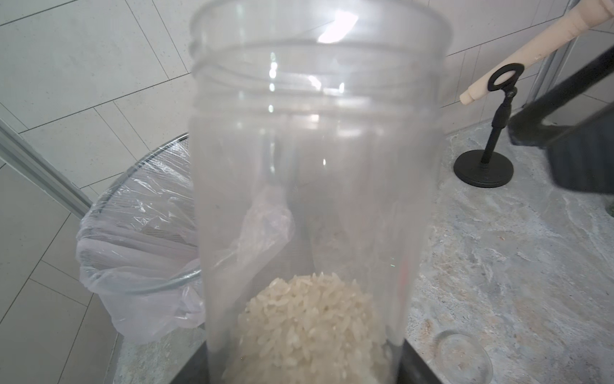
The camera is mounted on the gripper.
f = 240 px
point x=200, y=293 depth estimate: 21 cm
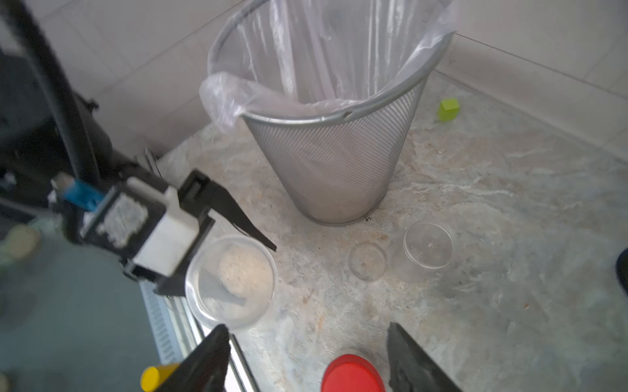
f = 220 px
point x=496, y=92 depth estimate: 49 cm
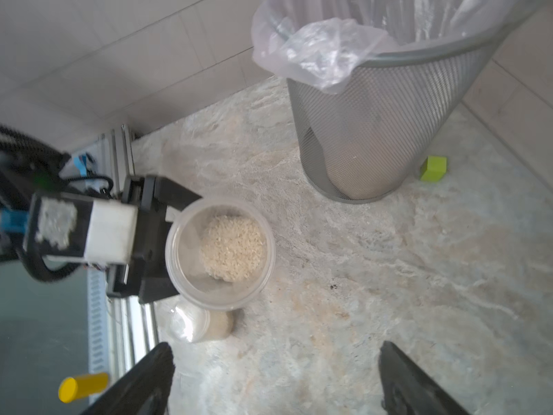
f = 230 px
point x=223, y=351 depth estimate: 38 cm
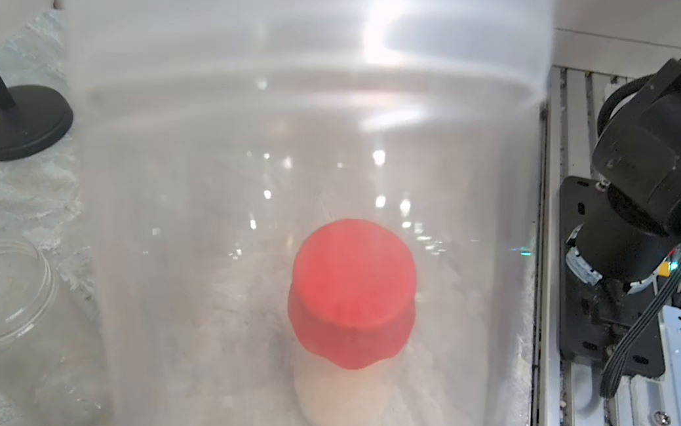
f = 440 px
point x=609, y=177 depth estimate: 32 cm
